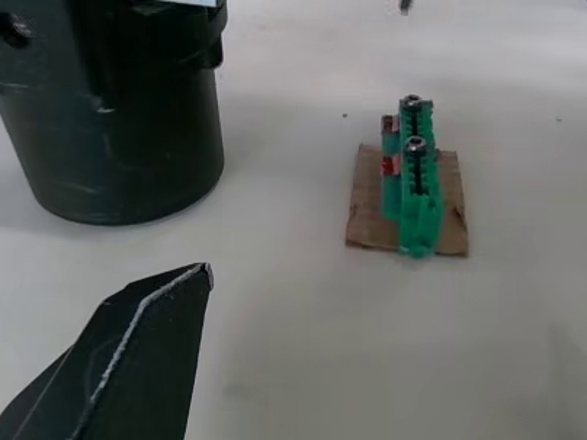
**The spot at [400, 357] and the spot at [285, 201]: how much farther off is the second one?
A) 0.08 metres B) 0.04 metres**
B) 0.04 metres

**i need the depth for the small green-brown block at [413, 183]
A) 0.13 metres B) 0.08 metres**
A) 0.13 metres

**Estimate how far the spot at [105, 166] lies from the small green-brown block at [413, 183] in the physical scene.
A) 0.28 metres B) 0.14 metres C) 0.07 metres D) 0.56 metres**
C) 0.07 metres

**Distance from the spot at [400, 275] to the spot at [28, 127]?
A) 0.08 metres B) 0.04 metres**
A) 0.08 metres

**distance camera the spot at [28, 127]
A) 0.26 metres B) 0.06 metres C) 0.13 metres**
C) 0.13 metres

**Not the pixel distance, the real one: how far is the spot at [196, 96] from the spot at [400, 357]?
A) 0.07 metres B) 0.14 metres**
A) 0.07 metres

